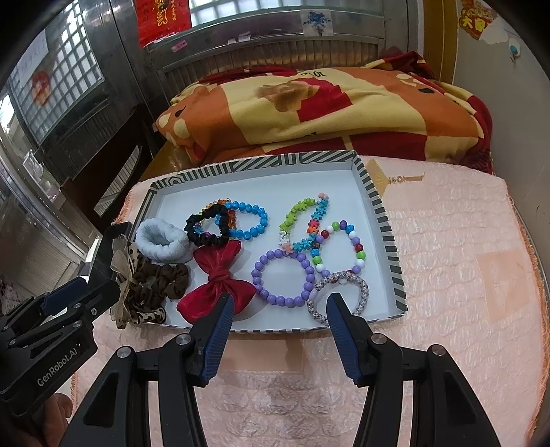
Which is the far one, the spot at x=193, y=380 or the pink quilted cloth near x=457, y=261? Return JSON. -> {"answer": "pink quilted cloth near x=457, y=261"}
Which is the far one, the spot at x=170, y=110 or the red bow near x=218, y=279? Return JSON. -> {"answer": "spot at x=170, y=110"}
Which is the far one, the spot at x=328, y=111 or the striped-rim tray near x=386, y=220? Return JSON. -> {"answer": "spot at x=328, y=111"}
